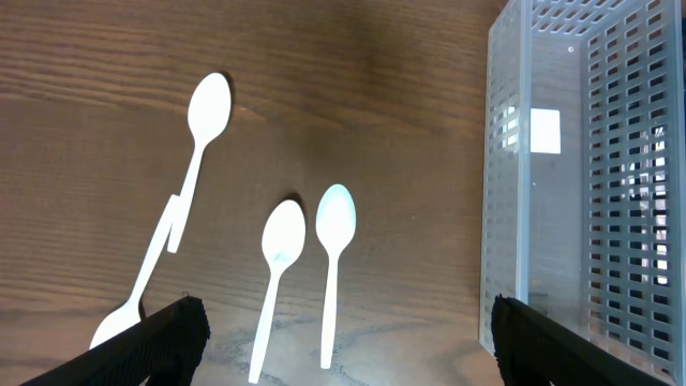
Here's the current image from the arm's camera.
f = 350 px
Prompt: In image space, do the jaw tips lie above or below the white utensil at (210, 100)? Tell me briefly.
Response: The jaw tips appear below the white utensil at (210, 100) in the photo.

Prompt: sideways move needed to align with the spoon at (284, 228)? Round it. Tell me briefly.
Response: Approximately 5 centimeters left.

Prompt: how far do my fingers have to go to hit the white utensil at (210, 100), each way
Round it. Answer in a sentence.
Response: It needs 13 centimeters left, 1 centimeter up and 26 centimeters forward.

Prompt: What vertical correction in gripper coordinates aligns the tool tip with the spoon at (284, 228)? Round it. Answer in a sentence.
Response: The TCP, moving up or down in the gripper's frame to center on the spoon at (284, 228), needs to go 10 centimeters down.

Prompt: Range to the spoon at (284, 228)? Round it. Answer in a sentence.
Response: It's 32 centimeters away.

